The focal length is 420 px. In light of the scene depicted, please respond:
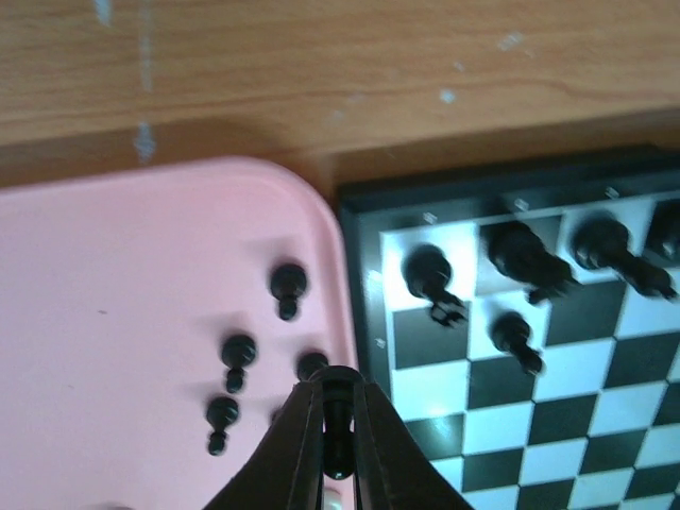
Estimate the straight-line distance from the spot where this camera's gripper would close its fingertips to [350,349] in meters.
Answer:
0.070

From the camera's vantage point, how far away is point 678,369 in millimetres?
186

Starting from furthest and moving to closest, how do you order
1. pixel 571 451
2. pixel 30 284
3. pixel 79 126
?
pixel 571 451 > pixel 30 284 > pixel 79 126

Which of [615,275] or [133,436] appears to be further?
[133,436]

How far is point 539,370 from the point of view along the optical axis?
0.146m

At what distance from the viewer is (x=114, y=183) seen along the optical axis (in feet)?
0.428

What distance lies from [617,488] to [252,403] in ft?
0.682

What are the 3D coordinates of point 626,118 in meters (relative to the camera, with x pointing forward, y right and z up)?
(0.145, 0.102, 0.049)

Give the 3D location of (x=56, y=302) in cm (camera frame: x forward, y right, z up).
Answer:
(15.8, -10.7, -1.7)

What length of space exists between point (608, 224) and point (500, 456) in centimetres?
12.8

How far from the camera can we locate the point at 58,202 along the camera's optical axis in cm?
14.0

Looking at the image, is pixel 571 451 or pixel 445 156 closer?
pixel 445 156

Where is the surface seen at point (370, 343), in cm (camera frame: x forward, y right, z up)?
(16.4, 1.3, -3.4)

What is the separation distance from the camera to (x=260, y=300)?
16.6cm

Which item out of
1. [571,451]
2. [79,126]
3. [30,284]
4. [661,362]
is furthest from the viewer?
[571,451]

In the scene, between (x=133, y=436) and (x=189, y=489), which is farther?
(x=189, y=489)

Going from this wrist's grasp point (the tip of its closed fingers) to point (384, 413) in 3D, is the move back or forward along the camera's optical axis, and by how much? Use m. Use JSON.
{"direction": "back", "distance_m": 0.021}

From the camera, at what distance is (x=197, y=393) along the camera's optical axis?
0.186m

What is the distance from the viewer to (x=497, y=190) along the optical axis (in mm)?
137

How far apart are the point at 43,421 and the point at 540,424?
0.230m

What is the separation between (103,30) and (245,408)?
0.157 metres

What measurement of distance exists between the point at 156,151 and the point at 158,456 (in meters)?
0.152

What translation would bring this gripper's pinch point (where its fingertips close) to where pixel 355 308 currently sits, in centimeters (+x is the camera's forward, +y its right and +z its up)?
(6.1, 0.7, 1.5)

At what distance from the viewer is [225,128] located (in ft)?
0.445

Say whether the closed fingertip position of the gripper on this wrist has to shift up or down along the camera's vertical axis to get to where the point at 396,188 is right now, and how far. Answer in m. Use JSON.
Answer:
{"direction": "up", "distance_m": 0.057}

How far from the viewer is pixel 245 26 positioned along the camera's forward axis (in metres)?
0.122

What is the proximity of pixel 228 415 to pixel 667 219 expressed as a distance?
19.0 centimetres
